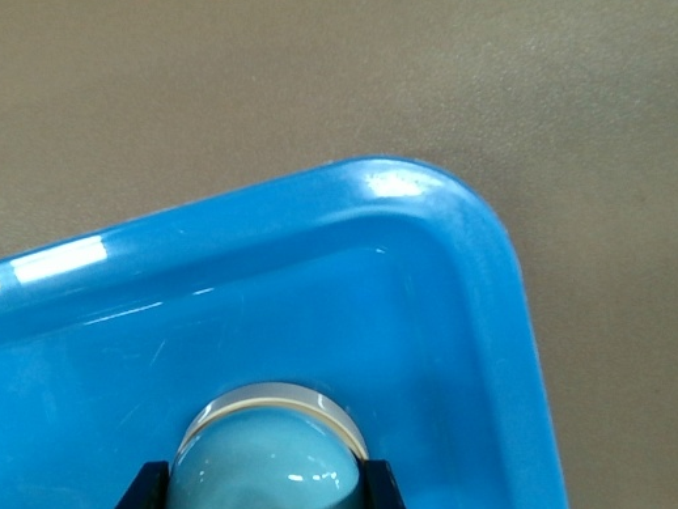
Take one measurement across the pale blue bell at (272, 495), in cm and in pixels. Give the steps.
Real size ≈ 5.2 cm
Endpoints: (168, 494), (364, 497)
Size in pixels = √((364 − 168)² + (497 − 494)²) = 196 px
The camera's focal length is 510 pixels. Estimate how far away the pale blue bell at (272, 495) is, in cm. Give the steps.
Depth = focal length × real size ÷ size in pixels = 510 × 5.2 ÷ 196 = 13.5 cm
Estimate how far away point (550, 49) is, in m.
0.144
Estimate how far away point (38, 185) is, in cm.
15.7
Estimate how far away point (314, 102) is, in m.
0.149
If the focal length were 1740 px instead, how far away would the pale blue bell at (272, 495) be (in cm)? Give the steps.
Depth = focal length × real size ÷ size in pixels = 1740 × 5.2 ÷ 196 = 46.2 cm
